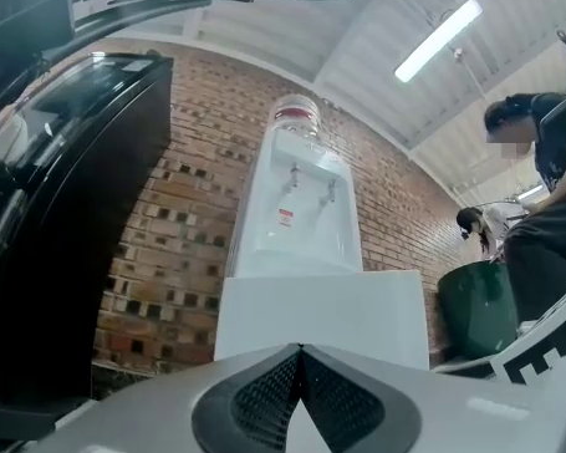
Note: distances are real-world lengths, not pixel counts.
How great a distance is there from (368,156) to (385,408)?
6.176 ft

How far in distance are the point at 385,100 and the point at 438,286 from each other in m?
2.311

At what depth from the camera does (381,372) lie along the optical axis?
60mm

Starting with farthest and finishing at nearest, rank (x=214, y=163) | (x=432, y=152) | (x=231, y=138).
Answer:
(x=432, y=152) > (x=231, y=138) > (x=214, y=163)

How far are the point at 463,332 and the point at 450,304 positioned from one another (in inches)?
9.94

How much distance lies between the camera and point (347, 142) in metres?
1.538

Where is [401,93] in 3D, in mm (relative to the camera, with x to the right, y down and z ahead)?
(1445, -1764, 1943)

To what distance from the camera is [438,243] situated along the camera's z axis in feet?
5.234

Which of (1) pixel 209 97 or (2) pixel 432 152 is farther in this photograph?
(2) pixel 432 152

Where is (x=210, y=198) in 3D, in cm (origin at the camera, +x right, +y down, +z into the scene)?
(-30.2, -12.2, 77.8)

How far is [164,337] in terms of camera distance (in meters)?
0.484

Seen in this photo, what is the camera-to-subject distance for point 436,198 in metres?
2.129

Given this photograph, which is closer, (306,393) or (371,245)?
(306,393)

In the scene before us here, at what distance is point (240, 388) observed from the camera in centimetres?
5.4

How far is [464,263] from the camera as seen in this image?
1850 millimetres

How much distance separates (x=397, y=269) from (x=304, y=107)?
109.1cm

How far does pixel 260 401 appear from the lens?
0.061 metres

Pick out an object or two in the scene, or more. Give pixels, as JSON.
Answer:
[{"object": "door", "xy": [320, 317]}]
